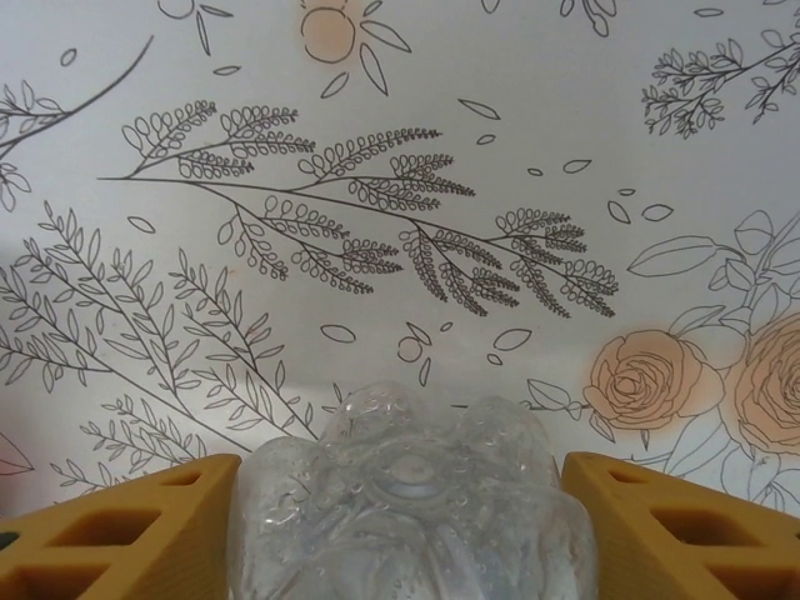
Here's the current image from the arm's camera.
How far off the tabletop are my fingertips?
2.4 cm
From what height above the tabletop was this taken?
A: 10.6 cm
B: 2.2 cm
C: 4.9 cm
A: 10.6 cm
